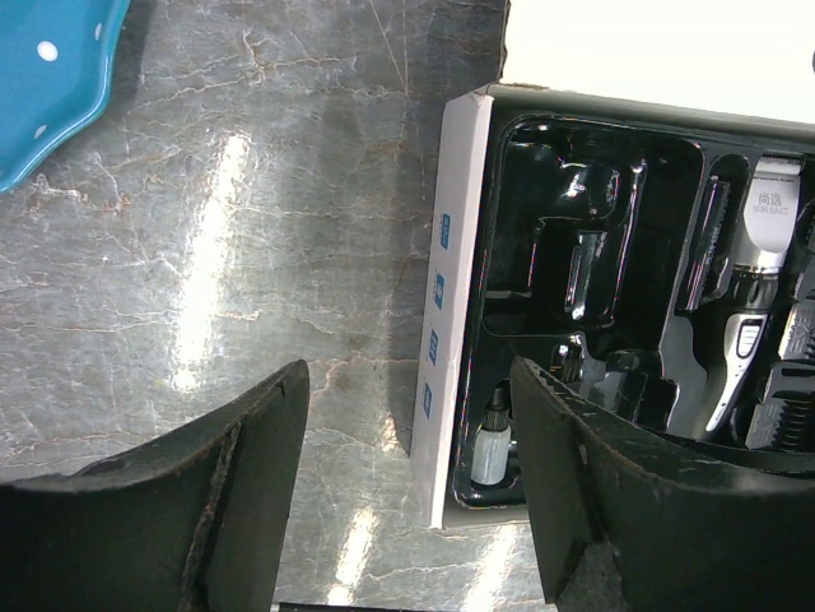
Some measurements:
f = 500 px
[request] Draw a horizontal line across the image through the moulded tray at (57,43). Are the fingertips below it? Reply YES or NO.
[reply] YES.
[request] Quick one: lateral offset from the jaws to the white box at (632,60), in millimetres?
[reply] right: 89
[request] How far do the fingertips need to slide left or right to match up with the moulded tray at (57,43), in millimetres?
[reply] left: 143
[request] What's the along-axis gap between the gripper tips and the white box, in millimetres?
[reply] 121
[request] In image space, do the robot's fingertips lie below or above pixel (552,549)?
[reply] Above.
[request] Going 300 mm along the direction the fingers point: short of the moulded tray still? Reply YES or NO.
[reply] NO.
